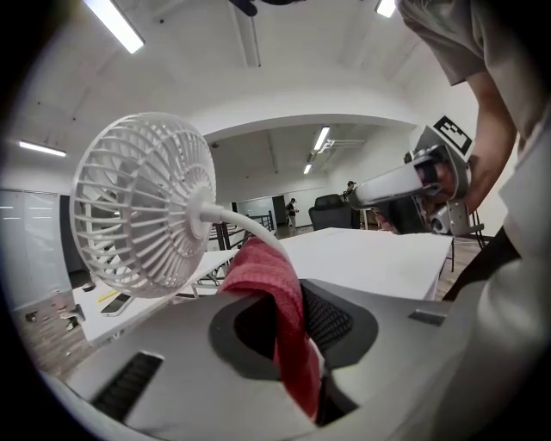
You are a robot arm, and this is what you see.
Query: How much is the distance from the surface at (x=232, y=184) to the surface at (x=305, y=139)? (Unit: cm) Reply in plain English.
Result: The actual distance between the surface at (x=232, y=184) and the surface at (x=305, y=139) is close to 339.0 cm.
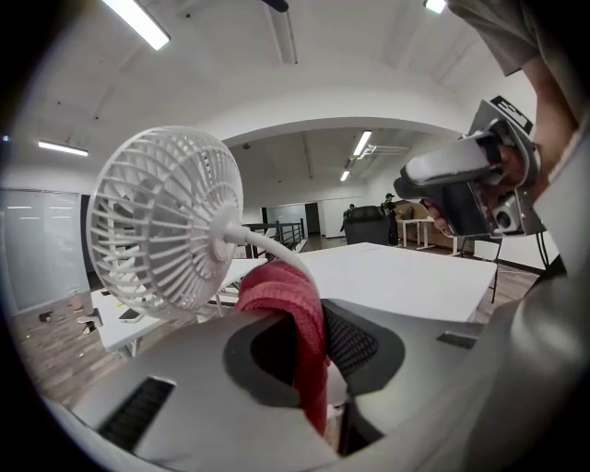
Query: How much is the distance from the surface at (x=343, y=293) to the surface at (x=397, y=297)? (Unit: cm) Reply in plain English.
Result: The actual distance between the surface at (x=343, y=293) and the surface at (x=397, y=297) is close to 13.0 cm.
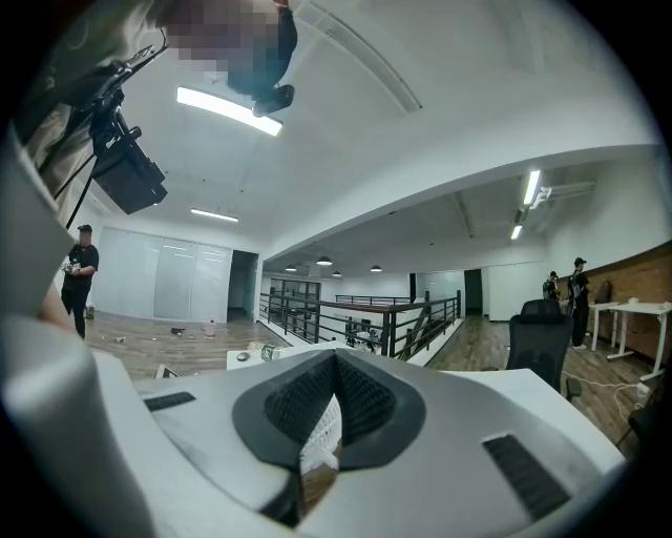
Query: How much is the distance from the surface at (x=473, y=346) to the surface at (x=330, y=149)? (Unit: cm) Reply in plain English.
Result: The actual distance between the surface at (x=473, y=346) and the surface at (x=330, y=149) is close to 461.7 cm.
